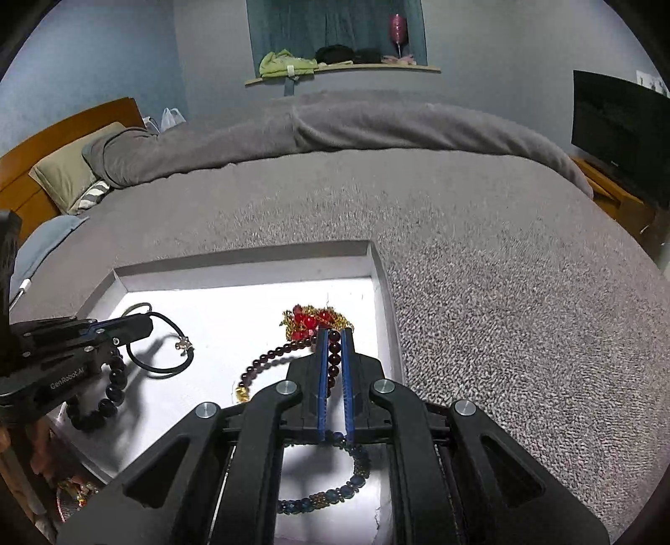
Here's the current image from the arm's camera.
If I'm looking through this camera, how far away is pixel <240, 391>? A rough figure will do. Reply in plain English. The camera sees pixel <240, 391> at a depth of 14 cm.
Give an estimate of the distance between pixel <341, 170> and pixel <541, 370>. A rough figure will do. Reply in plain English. distance from pixel <341, 170> to pixel <541, 370> is roughly 42 cm
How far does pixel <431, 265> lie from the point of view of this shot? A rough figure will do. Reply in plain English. The z-distance from the camera to pixel <431, 265> is 21 cm.
